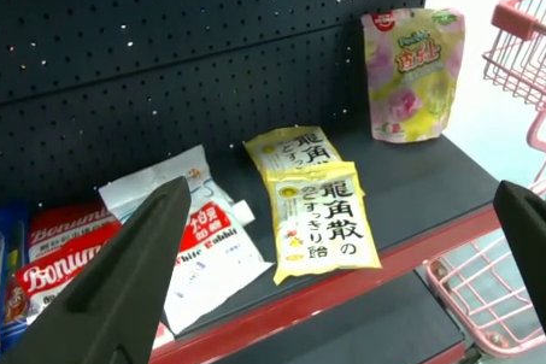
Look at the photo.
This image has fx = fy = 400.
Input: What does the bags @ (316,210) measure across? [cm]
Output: 12 cm.
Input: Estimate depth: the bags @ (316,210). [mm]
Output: 539 mm.
